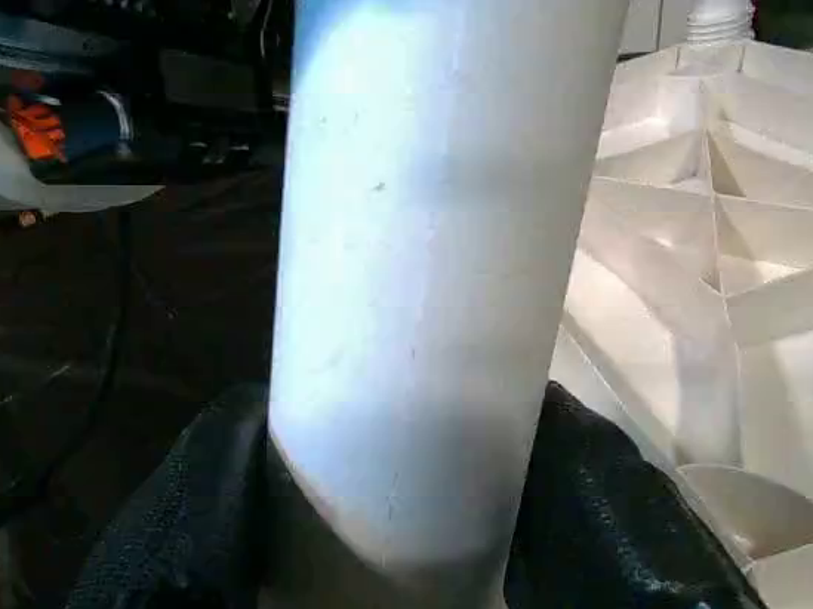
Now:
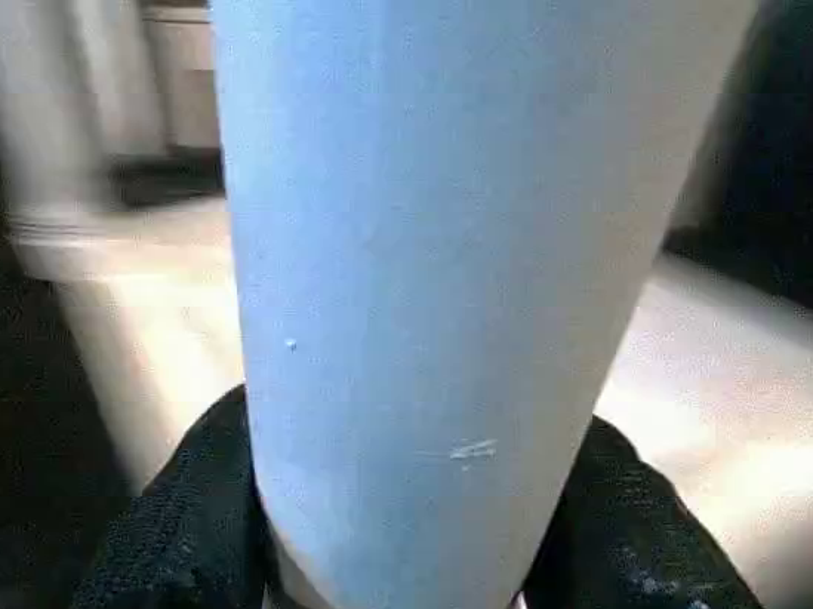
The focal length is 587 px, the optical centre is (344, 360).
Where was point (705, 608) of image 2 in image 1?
on the gripper
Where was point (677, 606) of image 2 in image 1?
on the gripper
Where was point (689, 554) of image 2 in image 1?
on the gripper
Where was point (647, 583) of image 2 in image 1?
on the gripper
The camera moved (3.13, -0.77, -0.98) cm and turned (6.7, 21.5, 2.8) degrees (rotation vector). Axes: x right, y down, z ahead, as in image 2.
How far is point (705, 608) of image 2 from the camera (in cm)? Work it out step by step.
Same point in image 1: it moves with the camera, so can't triangulate
Estimated depth: about 5.8 cm
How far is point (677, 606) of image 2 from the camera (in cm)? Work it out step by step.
Same point in image 1: it moves with the camera, so can't triangulate
Estimated depth: about 5.9 cm
